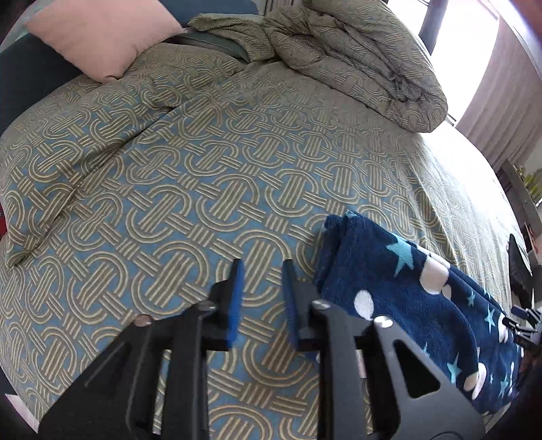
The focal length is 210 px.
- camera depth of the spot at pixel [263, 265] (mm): 202
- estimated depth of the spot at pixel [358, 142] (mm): 360
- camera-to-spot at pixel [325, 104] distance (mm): 422
